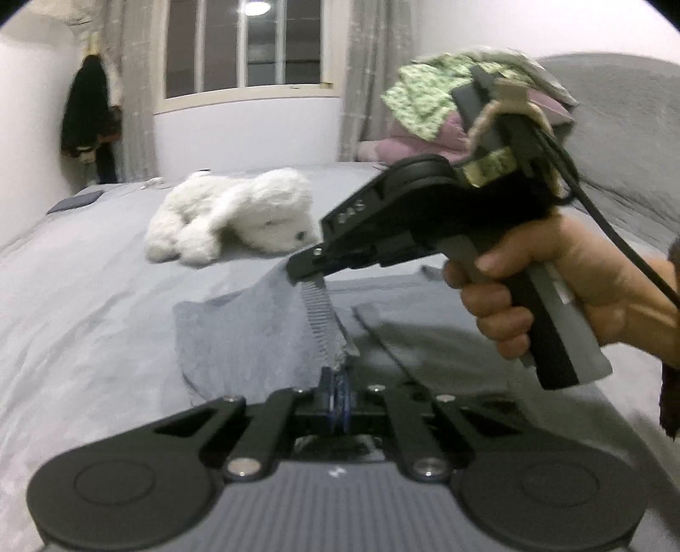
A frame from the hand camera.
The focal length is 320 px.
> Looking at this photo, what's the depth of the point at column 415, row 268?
Around 40.4 cm
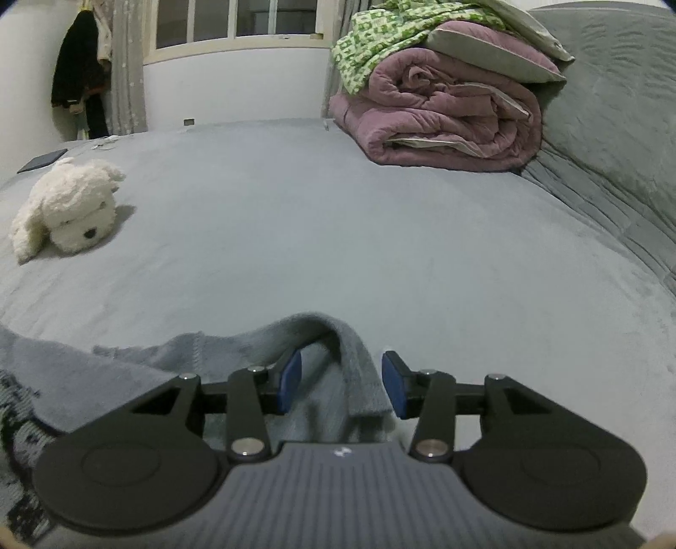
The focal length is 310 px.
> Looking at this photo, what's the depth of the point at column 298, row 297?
Around 29.5 cm
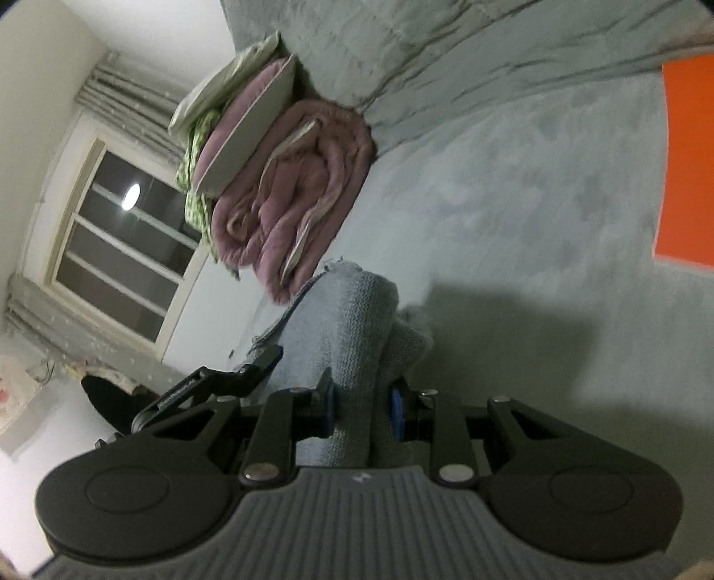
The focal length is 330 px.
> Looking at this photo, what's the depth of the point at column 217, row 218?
Around 72.6 cm
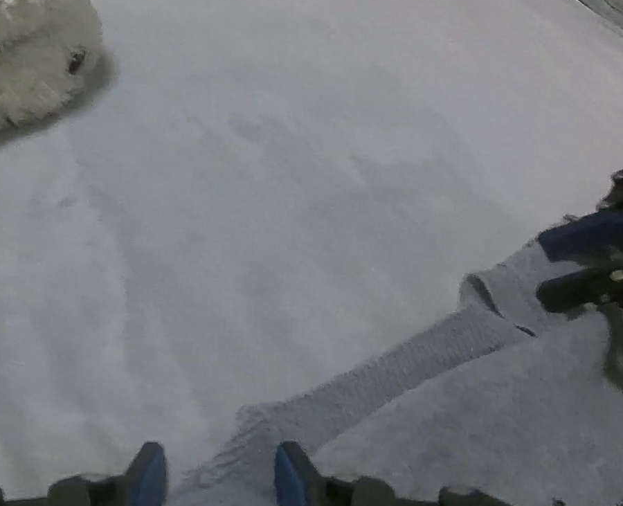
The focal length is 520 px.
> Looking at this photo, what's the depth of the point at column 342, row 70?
Around 33.9 cm
